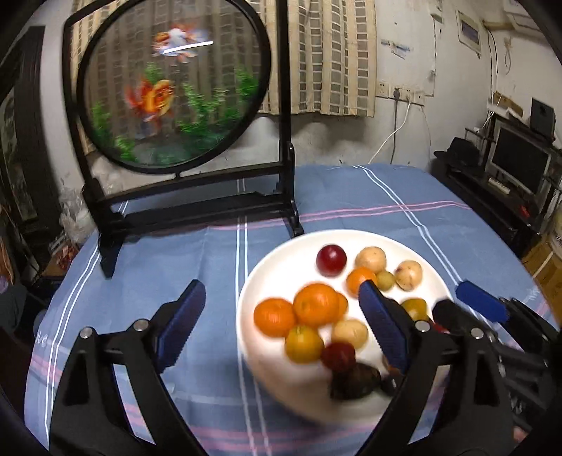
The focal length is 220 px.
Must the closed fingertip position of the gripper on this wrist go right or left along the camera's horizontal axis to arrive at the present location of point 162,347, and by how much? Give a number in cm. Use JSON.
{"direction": "left", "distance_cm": 4.4}

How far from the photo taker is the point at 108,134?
0.737ft

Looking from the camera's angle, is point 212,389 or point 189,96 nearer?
point 212,389

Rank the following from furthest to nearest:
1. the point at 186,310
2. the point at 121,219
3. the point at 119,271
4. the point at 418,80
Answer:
the point at 418,80 > the point at 121,219 > the point at 119,271 > the point at 186,310

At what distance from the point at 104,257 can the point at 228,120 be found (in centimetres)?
30.6

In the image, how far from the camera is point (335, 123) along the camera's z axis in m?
0.912

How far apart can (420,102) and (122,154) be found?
128.6 centimetres

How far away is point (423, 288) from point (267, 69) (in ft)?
1.185

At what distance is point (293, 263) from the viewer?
28.0cm

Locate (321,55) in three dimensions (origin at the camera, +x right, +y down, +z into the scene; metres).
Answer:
(0.158, -0.647, 0.645)

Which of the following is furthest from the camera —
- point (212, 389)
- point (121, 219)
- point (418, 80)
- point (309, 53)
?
point (418, 80)

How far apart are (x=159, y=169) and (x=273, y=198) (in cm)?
19.0

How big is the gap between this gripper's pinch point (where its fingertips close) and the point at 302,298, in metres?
0.070

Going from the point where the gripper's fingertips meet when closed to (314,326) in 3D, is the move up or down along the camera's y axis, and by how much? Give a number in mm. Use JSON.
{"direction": "down", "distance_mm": 61}

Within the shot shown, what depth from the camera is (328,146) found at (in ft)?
3.194

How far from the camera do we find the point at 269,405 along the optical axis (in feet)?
0.493

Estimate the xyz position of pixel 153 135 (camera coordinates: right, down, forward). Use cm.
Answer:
(-18.4, -12.4, 25.3)

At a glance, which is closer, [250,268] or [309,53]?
[250,268]

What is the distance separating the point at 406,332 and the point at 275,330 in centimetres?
14.8

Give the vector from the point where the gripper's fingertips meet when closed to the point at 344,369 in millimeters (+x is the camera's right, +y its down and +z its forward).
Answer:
(55, 94, 20)

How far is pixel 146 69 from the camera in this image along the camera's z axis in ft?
0.630

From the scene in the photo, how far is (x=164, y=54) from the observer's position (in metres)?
0.188

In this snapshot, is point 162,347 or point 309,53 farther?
point 309,53

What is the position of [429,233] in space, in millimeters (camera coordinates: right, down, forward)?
(261, 20, 317)

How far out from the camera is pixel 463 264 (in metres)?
0.256

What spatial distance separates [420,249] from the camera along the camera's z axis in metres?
0.294

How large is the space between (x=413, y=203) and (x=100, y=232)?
60.2cm
